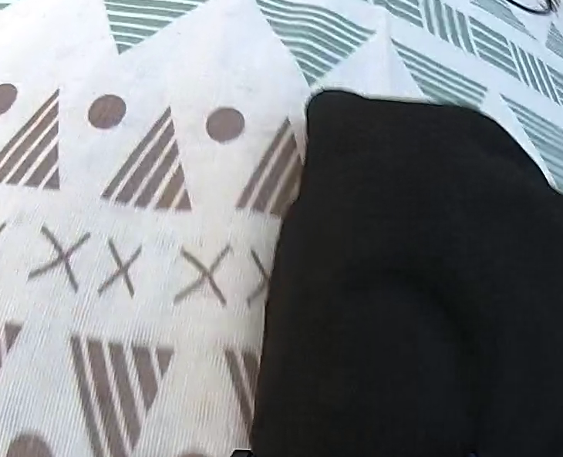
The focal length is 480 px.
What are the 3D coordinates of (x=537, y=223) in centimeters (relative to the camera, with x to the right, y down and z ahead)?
(9.6, -0.6, 16.3)

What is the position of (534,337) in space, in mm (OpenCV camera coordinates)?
(85, 34, 141)

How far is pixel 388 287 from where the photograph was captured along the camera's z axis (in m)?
0.127

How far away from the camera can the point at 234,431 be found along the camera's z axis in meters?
0.116

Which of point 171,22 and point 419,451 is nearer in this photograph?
point 419,451

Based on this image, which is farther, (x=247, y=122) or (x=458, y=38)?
(x=458, y=38)

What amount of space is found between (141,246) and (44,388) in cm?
4.9

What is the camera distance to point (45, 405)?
10.4 centimetres

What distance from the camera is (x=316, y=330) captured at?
0.120 metres

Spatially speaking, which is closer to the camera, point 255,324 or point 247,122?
point 255,324

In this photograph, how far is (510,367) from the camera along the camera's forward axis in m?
0.133

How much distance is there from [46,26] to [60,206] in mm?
93

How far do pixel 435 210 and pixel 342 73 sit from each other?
0.091m

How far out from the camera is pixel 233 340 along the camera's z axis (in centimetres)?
12.9

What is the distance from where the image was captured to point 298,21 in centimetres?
21.7

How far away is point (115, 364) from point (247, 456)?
42 mm

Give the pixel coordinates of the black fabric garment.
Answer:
[456, 341]

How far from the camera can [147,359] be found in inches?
4.67

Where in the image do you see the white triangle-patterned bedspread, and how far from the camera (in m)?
[8, 200], 0.129 m
